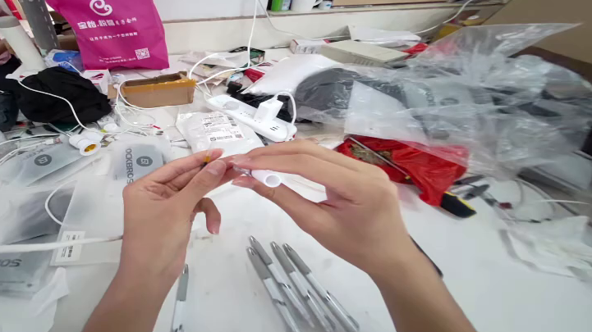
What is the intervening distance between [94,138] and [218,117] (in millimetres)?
281

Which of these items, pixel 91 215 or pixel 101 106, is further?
pixel 101 106

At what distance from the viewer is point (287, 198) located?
8.40 inches

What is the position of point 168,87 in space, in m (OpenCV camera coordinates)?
(-0.287, -0.244, 0.533)

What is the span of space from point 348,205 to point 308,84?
19.54 inches

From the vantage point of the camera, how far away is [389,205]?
203 mm

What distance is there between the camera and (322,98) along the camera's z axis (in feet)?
1.971

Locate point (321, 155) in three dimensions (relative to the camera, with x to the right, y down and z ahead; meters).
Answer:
(0.017, -0.011, 0.213)

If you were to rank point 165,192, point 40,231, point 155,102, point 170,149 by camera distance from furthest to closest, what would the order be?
point 155,102 → point 170,149 → point 40,231 → point 165,192

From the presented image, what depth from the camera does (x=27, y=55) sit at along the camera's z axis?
1.757 ft

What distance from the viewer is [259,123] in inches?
22.77

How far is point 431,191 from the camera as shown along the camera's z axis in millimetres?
550

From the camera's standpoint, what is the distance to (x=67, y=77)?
0.446 meters

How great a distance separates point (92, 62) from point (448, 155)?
0.922 m

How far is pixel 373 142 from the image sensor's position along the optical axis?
63.3 centimetres

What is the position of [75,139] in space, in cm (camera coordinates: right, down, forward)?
(-42.9, -5.9, 40.5)

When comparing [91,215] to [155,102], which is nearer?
[91,215]

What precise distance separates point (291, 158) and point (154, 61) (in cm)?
76.1

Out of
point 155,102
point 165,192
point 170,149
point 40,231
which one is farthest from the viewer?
point 155,102

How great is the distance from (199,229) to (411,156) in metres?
0.420

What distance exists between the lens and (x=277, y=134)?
58.6cm

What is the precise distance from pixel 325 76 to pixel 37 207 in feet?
2.216

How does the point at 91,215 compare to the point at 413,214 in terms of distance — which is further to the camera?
the point at 413,214
